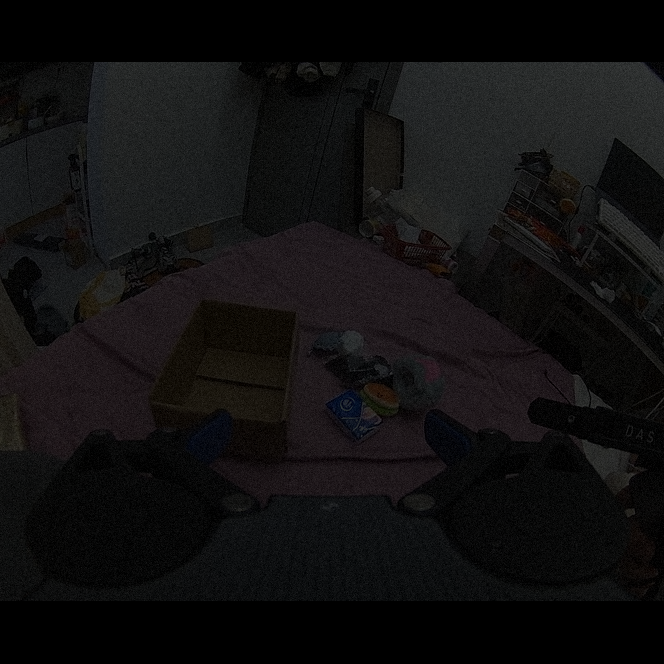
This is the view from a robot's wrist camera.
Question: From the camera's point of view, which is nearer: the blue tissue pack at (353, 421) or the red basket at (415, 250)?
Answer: The blue tissue pack, it seems.

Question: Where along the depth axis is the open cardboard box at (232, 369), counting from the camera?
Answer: I'd say 45.1 centimetres.

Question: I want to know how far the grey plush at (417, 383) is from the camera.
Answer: I'd estimate 40.9 centimetres.

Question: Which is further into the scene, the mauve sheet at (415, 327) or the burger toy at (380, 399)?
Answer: That would be the mauve sheet.

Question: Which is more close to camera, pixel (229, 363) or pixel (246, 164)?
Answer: The closer one is pixel (229, 363).

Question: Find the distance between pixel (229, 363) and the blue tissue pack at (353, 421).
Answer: Just about 20.8 centimetres.

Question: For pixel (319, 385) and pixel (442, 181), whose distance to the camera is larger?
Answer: Pixel (442, 181).

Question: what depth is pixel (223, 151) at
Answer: Depth: 135.7 centimetres.

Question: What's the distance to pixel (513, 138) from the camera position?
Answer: Estimated at 79.2 centimetres.

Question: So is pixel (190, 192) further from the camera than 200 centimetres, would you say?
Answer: No.

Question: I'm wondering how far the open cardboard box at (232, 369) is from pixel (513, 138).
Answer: I'd say 117.5 centimetres.

